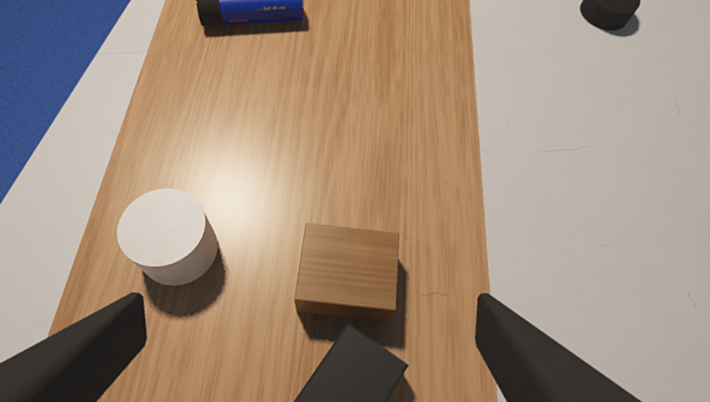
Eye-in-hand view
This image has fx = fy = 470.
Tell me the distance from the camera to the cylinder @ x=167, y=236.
22.4 cm.
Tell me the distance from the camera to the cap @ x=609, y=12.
34.1 cm.
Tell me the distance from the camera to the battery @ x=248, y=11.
31.5 cm.
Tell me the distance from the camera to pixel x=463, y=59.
32.9 cm.
